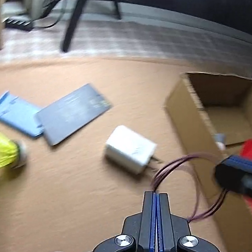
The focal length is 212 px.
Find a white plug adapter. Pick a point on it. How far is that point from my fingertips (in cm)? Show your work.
Where the fingertips would meet: pixel (153, 195), depth: about 13.1 cm
White plug adapter: pixel (130, 148), depth: about 21.8 cm
Ahead = object depth - fingertip depth = 21.8 - 13.1 = 8.7 cm
Right of the fingertips: about -2.4 cm
Down from the fingertips: about -2.6 cm
Distance = sqrt(ahead^2 + right^2 + down^2) = sqrt(8.7^2 + (-2.4)^2 + (-2.6)^2) = 9.4 cm
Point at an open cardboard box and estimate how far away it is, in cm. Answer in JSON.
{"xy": [189, 99], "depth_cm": 24.5}
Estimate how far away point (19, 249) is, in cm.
14.3
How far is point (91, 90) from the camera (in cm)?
26.8
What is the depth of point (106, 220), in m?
0.19
